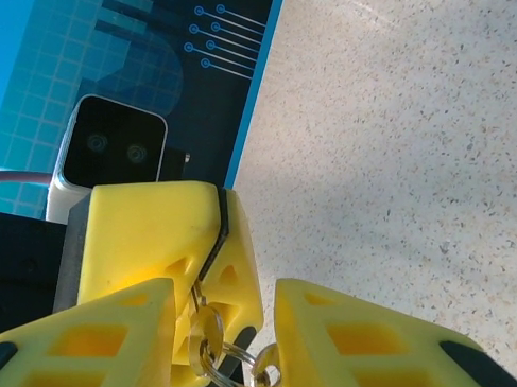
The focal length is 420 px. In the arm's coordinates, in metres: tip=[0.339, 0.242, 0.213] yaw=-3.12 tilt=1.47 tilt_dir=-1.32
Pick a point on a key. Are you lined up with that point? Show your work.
Key: at (205, 304)
Going straight down, the gripper lands at: (224, 298)
Gap right in the picture ≈ -0.010 m
Gap up in the picture ≈ 0.004 m
Picture right, in the arm's axes = (cos(yaw), sin(yaw)) = (cos(-3.12), sin(-3.12)) = (-1.000, -0.022)
Picture up, in the arm's axes = (-sin(yaw), cos(yaw)) = (0.022, -1.000)
Move = gap right * picture right + gap up * picture up = -0.010 * (-1.000, -0.022) + 0.004 * (0.022, -1.000) = (0.010, -0.004) m
Goal = tip + move = (0.339, 0.242) + (0.010, -0.004) = (0.349, 0.238) m
Length of the move = sqrt(0.010^2 + (-0.004)^2) = 0.011 m
Lined up (within 0.02 m)? 0.011 < 0.02, so yes
